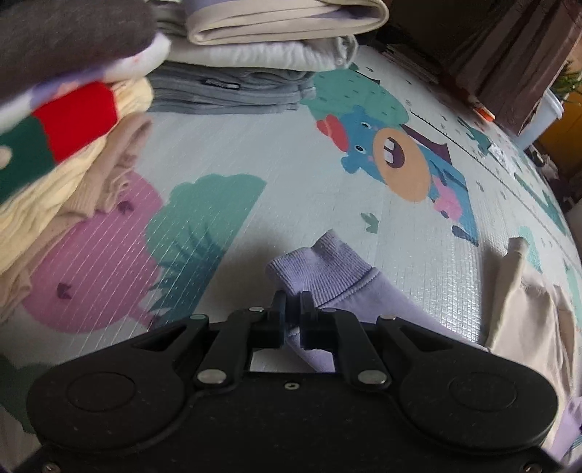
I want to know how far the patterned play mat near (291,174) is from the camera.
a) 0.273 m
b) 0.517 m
a) 0.273 m
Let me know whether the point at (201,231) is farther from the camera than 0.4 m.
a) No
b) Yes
a) No
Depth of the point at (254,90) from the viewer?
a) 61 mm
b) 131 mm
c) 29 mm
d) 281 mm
d) 281 mm
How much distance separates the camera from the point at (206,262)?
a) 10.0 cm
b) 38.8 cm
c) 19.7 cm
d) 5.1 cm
c) 19.7 cm
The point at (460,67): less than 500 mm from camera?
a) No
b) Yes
a) No
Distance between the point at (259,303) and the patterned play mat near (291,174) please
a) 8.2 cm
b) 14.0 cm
b) 14.0 cm
